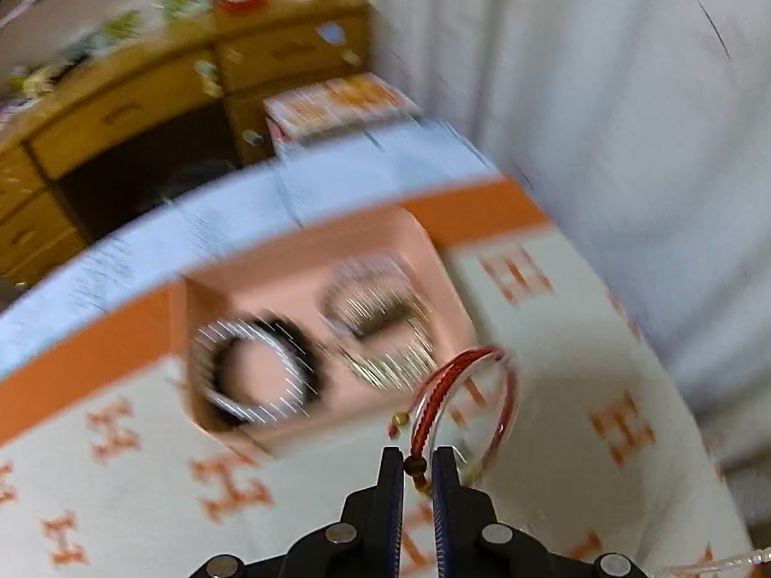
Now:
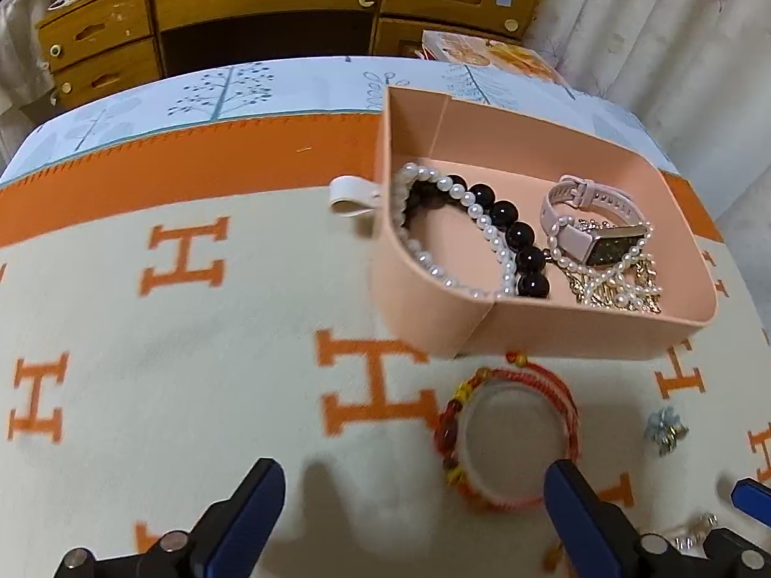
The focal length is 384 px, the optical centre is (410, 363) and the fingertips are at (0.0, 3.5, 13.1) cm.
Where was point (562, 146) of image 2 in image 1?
[332, 242]
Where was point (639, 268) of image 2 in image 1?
[410, 323]
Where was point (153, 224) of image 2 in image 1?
[85, 411]
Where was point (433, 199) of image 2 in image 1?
[238, 340]
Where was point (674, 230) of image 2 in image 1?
[431, 275]
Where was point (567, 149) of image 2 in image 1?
[338, 240]
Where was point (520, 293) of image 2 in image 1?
[303, 399]
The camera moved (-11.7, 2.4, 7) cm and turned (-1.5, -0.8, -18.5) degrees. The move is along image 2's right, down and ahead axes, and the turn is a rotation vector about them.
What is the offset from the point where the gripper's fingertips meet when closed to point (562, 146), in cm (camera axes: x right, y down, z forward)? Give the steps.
In image 1: (332, 242)
Lens distortion: too large to triangulate
Estimated depth ≈ 19.0 cm
Right of the camera ≈ 9.1 cm
Down from the camera ≈ -13.0 cm
Offset = (right, down, depth) − fingertips = (9.1, -13.0, 19.0) − (0.0, 3.5, 13.1) = (9.1, -16.5, 5.9) cm
Would the fingertips close on that exact spot? no
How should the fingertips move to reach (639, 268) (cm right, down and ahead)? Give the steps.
In image 1: (410, 323)
Lens distortion: too large to triangulate
Estimated depth ≈ 18.8 cm
Right of the camera ≈ 13.3 cm
Down from the camera ≈ -5.5 cm
Offset = (right, down, depth) − fingertips = (13.3, -5.5, 18.8) − (0.0, 3.5, 13.1) = (13.3, -9.0, 5.7) cm
Would the fingertips close on that exact spot? no
